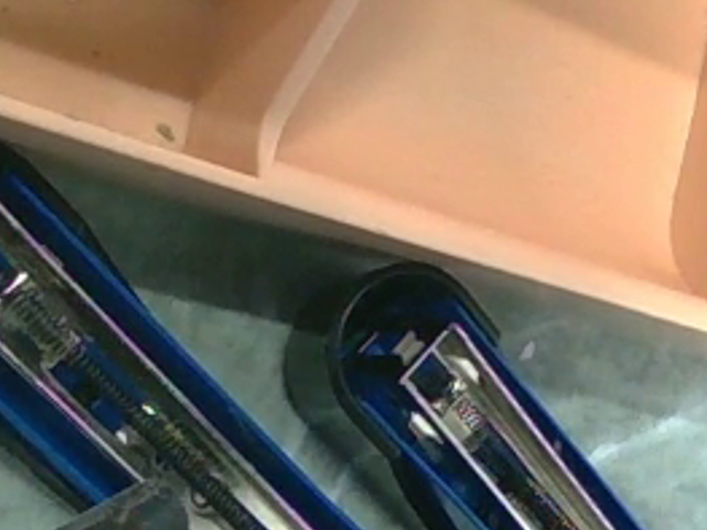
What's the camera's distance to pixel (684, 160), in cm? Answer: 19.7 cm
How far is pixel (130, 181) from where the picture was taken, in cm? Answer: 17.8 cm
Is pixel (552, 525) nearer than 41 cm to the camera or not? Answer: Yes
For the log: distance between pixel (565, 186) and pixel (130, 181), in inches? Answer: 2.6 in
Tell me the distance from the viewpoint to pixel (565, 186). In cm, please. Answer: 18.7 cm
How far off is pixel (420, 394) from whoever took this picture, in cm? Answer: 18.3 cm
